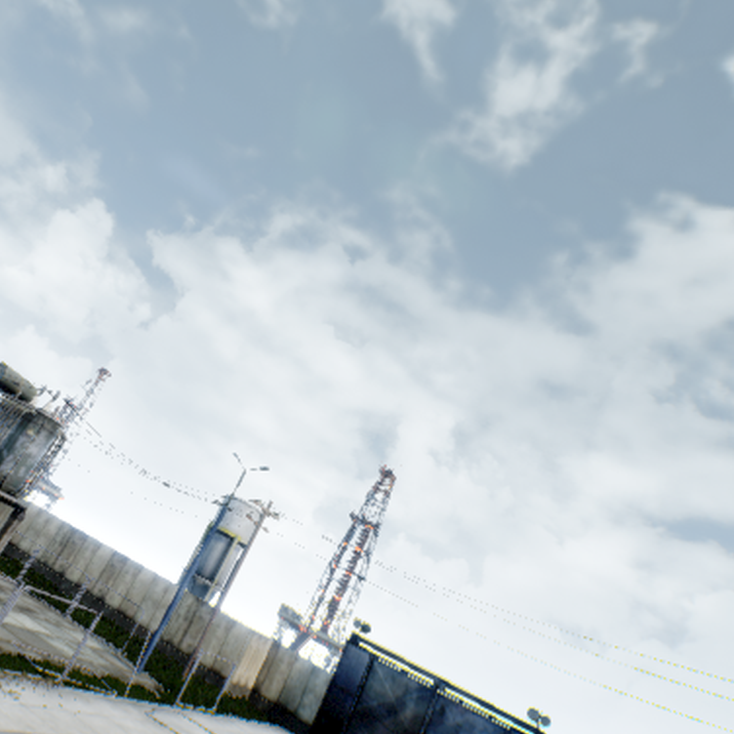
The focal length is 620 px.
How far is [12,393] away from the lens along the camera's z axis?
21433 mm

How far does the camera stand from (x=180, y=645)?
3606 centimetres

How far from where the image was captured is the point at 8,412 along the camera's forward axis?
796 inches

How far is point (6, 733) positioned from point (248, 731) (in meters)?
18.3

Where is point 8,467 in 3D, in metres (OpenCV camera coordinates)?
(-11.64, 3.28, 19.17)

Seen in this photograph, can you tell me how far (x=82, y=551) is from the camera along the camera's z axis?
40.1 meters

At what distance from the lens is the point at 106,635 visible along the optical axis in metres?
31.3

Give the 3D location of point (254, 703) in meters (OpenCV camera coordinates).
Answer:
(-6.79, 19.52, 36.93)

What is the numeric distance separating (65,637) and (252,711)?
42.5 feet

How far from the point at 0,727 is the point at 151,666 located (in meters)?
18.8

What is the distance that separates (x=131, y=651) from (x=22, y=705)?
18.1 m

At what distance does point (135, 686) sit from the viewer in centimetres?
2382

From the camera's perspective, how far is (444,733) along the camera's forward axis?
34.9 meters

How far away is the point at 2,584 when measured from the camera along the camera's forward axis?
2893 cm

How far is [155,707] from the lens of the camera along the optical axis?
2221 centimetres

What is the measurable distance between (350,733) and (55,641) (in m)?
18.9

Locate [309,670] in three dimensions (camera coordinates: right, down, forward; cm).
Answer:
(-365, 1768, 3738)
